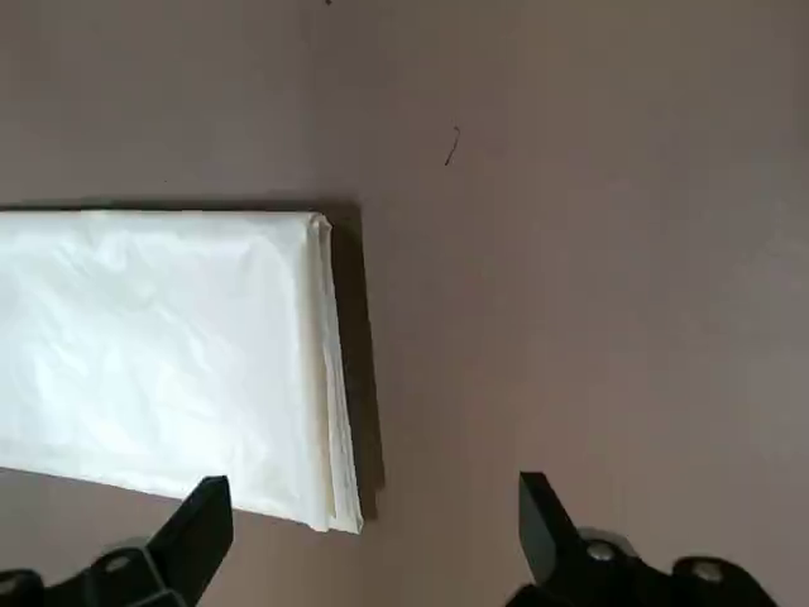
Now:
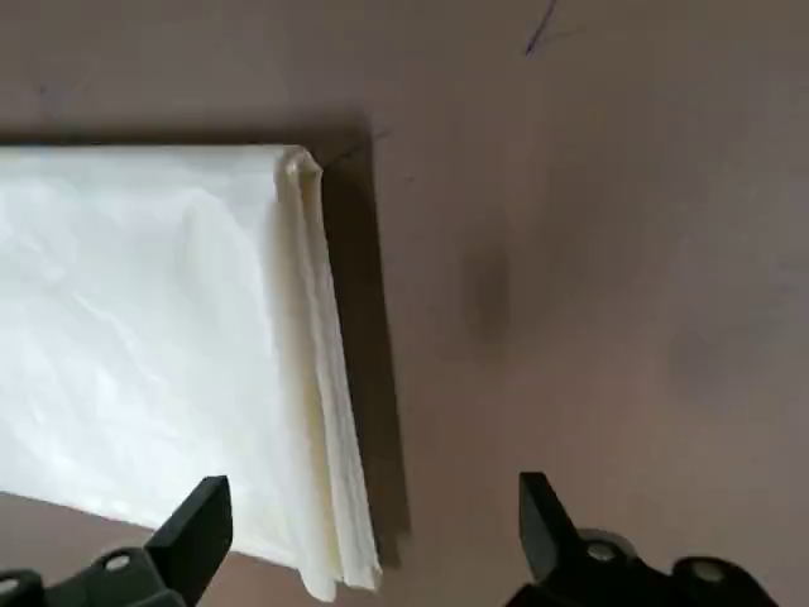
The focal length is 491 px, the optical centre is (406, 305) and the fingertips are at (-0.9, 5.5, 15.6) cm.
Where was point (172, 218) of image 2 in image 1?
[236, 255]
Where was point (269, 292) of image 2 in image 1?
[297, 302]
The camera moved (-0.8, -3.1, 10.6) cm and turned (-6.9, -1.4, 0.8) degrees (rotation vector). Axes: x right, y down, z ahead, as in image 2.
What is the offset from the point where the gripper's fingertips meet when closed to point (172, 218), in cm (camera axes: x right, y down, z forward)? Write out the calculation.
Match in image 1: (236, 255)
Lens distortion: small
With the camera's turn undone = (236, 255) rotated by (6.9, 1.4, -0.8) degrees = (245, 197)
Disparity in x = 245 − 172 = 73 px
Pixels from centre = 245 − 406 = -161 px
Depth = (focal length × move right − pixels from centre × move ahead) ÷ disparity = (491 × (-0.8) − (-161) × 10.6) ÷ 73 = (-392.8 − (-1706.6)) ÷ 73 = 1313.8 ÷ 73 = 18.0 cm
Right of the camera = (x − centre x) × depth ÷ focal length = (172 − 406) × 18.0 ÷ 491 = -8.6 cm
Down from the camera = (y − centre y) × depth ÷ focal length = (218 − 305) × 18.0 ÷ 491 = -3.2 cm
From the fingertips = (right, down, depth) − fingertips = (-8.6, -3.2, 18.0) − (-0.9, 5.5, 15.6) = (-7.7, -8.7, 2.4) cm
Between the fingers? no
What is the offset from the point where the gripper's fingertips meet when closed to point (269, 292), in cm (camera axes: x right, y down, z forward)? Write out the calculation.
Match in image 1: (297, 302)
Lens distortion: small
With the camera's turn undone = (297, 302) rotated by (6.9, 1.4, -0.8) degrees = (308, 244)
Disparity in y = 244 − 292 = -48 px
Pixels from centre = 244 − 305 = -61 px
Depth = (focal length × move down − pixels from centre × move ahead) ÷ disparity = (491 × (-3.1) − (-61) × 10.6) ÷ (-48) = (-1522.1 − (-646.6)) ÷ (-48) = -875.5 ÷ (-48) = 18.2 cm
Right of the camera = (x − centre x) × depth ÷ focal length = (269 − 406) × 18.2 ÷ 491 = -5.1 cm
Down from the camera = (y − centre y) × depth ÷ focal length = (292 − 305) × 18.2 ÷ 491 = -0.5 cm
From the fingertips = (right, down, depth) − fingertips = (-5.1, -0.5, 18.2) − (-0.9, 5.5, 15.6) = (-4.2, -6.0, 2.6) cm
Between the fingers? no
